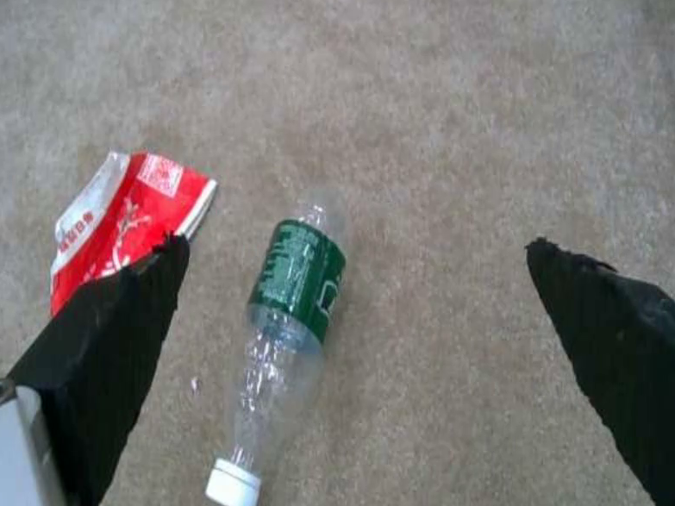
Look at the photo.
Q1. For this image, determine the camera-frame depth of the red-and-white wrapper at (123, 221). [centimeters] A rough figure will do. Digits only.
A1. 37

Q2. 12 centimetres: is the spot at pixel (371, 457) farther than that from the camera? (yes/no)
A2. Yes.

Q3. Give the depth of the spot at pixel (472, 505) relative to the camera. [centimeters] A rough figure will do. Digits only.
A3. 27

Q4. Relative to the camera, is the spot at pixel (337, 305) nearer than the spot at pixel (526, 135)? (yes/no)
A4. Yes.

